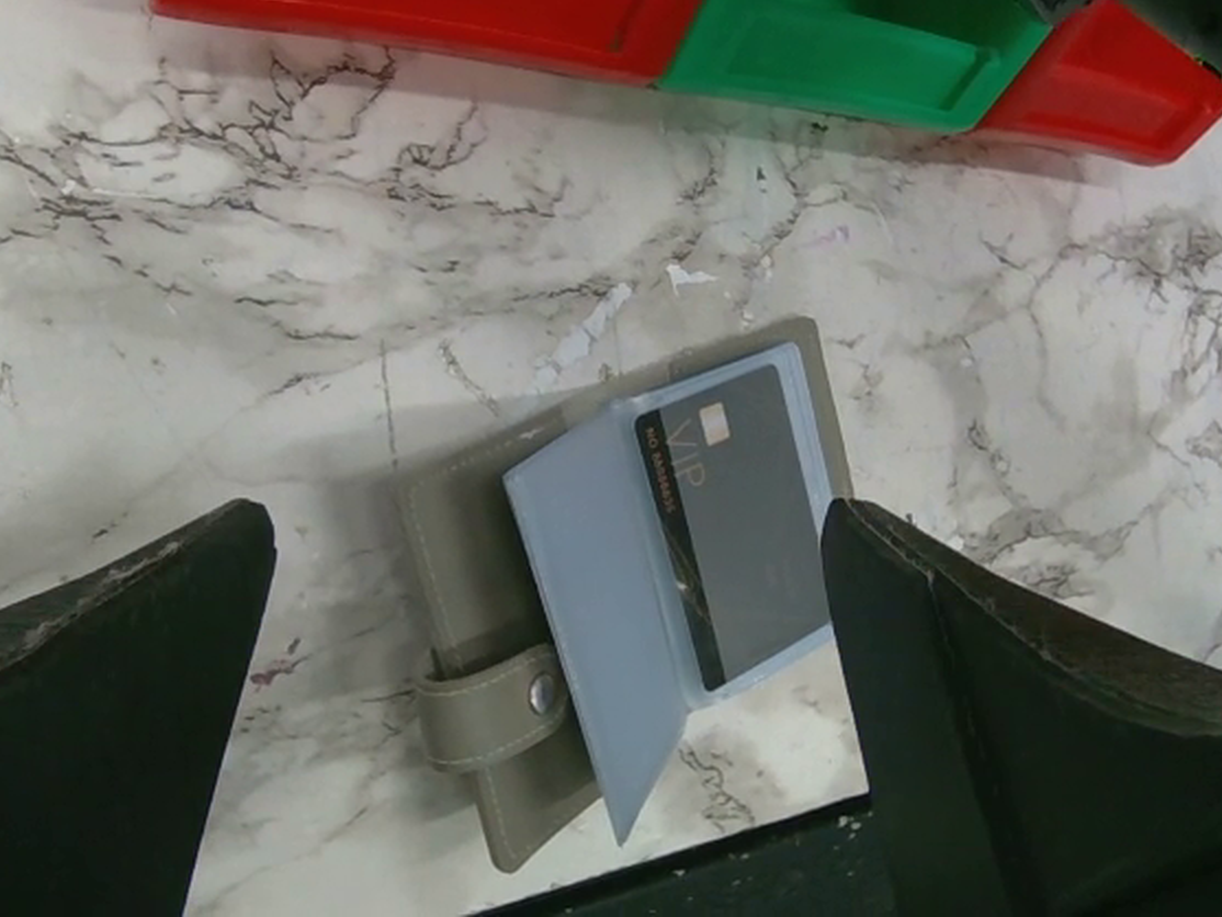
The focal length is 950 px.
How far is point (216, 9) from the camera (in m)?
0.196
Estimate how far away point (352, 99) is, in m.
0.233
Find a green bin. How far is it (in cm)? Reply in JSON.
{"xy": [856, 27], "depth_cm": 25.5}
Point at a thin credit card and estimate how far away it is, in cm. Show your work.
Location: (720, 455)
Endpoints: (703, 392), (775, 654)
Apparent size = √((775 − 703)² + (654 − 392)²) = 272 px
Real size ≈ 8.4 cm
Distance = focal length × real size / apparent size = 950 × 8.4 / 272 = 29.3 cm
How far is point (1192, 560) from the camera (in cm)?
43.7
